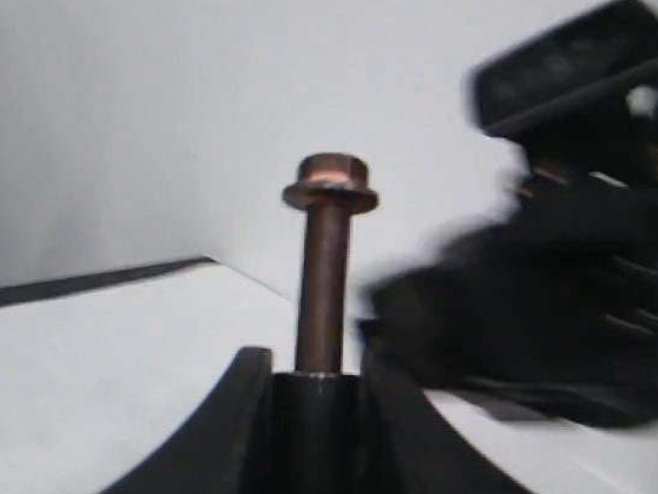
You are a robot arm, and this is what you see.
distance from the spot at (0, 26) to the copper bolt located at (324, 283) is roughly 1195 millimeters
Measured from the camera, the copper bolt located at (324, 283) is 119 millimeters away.
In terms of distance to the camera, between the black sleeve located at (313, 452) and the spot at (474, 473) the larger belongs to the black sleeve located at (313, 452).
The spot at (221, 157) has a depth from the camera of 873 millimeters.
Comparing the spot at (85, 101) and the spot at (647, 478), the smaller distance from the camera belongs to the spot at (647, 478).
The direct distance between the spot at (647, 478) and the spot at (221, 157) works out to 655 millimeters.
